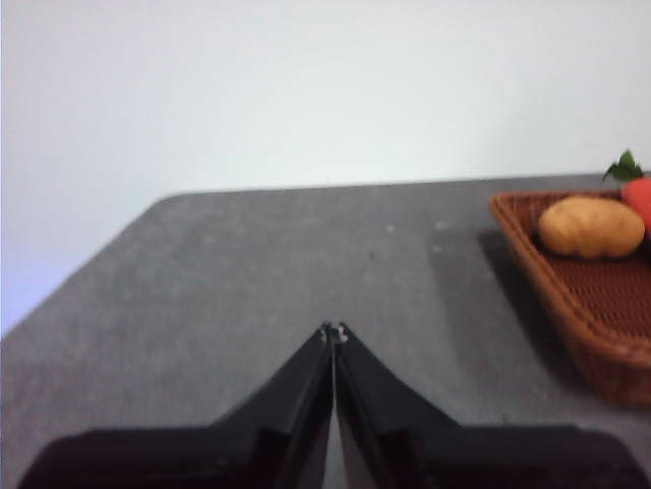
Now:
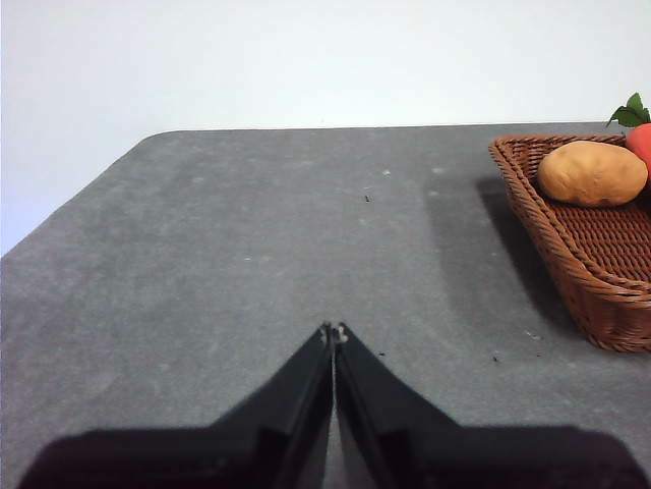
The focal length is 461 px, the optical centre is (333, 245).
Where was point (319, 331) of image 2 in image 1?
on the gripper
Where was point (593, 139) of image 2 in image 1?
[590, 194]
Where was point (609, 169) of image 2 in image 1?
[607, 225]
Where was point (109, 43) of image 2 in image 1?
[125, 114]
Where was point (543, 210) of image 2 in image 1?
[543, 267]
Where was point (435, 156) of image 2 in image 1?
[437, 211]
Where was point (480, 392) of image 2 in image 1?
hidden
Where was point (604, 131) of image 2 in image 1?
[601, 186]
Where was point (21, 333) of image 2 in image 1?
[36, 400]
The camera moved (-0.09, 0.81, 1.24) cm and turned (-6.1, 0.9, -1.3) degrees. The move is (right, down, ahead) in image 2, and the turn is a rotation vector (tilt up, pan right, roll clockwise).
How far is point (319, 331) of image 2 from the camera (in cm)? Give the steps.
Match in image 1: it moves with the camera, so can't triangulate
Depth by eye ≈ 12.4 cm
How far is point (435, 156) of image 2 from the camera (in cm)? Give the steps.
Match in image 1: (437, 211)
Lens distortion: small
Corrected for the turn = (437, 211) rotated by (6.1, -0.9, 1.3) degrees = (432, 164)
Shift in y = 164 - 156 = 8 px, too small to triangulate
Depth by eye ≈ 62.4 cm
